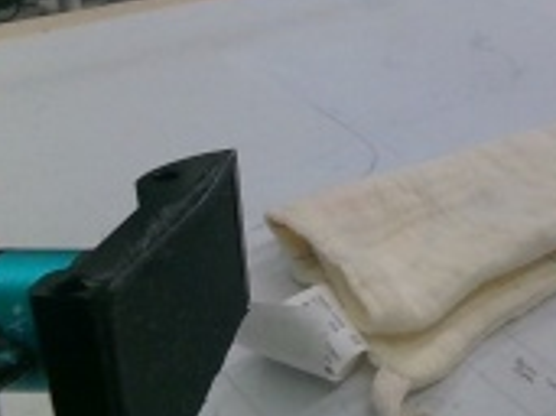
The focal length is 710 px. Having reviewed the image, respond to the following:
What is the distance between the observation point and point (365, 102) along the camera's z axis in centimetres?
36.1

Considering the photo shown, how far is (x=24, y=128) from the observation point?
0.345 meters

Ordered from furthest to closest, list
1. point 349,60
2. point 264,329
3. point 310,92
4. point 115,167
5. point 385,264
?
point 349,60, point 310,92, point 115,167, point 385,264, point 264,329

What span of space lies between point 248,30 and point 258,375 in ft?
0.889

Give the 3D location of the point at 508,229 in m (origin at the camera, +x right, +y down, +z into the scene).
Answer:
(0.080, 0.008, 0.238)

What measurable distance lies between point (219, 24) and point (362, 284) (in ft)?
0.896

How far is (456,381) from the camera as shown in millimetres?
212

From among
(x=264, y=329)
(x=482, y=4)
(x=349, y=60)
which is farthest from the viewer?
(x=482, y=4)

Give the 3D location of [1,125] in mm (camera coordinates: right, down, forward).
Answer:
(-121, -38, 349)

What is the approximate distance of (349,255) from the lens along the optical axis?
0.228 meters

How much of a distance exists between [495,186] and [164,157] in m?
0.143

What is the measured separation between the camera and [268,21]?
45.3 centimetres

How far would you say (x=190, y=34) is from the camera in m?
0.433

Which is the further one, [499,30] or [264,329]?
[499,30]

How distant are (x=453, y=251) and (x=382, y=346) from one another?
4.4 cm

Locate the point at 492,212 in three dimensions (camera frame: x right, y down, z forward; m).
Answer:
(0.078, 0.002, 0.251)

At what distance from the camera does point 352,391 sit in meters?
0.212

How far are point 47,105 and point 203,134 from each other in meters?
0.079

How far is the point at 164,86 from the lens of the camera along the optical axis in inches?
14.85

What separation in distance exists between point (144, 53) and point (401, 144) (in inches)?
6.52

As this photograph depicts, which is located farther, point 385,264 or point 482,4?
point 482,4

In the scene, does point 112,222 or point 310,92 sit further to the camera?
point 310,92

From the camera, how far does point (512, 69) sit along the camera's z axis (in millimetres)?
392
